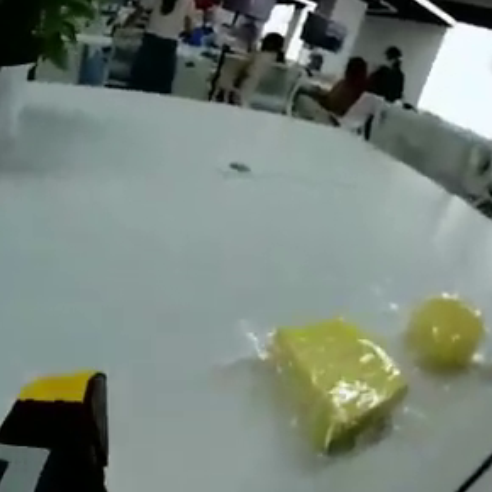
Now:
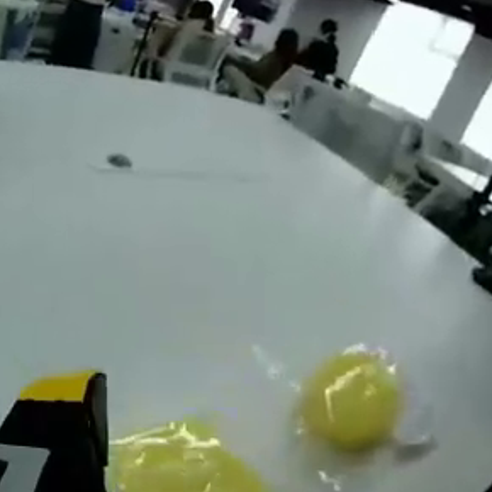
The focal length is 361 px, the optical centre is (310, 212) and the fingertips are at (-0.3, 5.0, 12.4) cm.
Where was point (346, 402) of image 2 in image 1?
[446, 323]
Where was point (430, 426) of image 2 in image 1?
out of view
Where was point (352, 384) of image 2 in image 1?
[449, 313]
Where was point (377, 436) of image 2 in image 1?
[468, 359]
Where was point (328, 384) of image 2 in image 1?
[432, 316]
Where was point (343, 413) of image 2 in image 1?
[445, 337]
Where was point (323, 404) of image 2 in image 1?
[429, 330]
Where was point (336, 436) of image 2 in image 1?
[439, 354]
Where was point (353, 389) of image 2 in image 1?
[450, 316]
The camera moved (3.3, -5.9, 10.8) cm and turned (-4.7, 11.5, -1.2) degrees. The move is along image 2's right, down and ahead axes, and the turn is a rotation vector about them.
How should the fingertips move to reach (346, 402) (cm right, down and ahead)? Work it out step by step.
Match in image 1: (446, 323)
Lens distortion: too large to triangulate
Depth ≈ 23.4 cm
Right of the camera ≈ 2.7 cm
Down from the camera ≈ 13.8 cm
Offset = (right, down, depth) − fingertips = (2.7, 13.8, 23.4) − (-0.3, 5.0, 12.4) = (3.0, 8.8, 11.0) cm
Between the fingers? no
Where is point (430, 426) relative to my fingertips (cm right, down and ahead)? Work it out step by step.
Match in image 1: out of view, so can't triangulate
Depth ≈ 28.7 cm
Right of the camera ≈ 11.5 cm
Down from the camera ≈ 20.5 cm
Offset = (right, down, depth) − fingertips = (11.5, 20.5, 28.7) − (-0.3, 5.0, 12.4) = (11.8, 15.5, 16.3) cm
Between the fingers? no
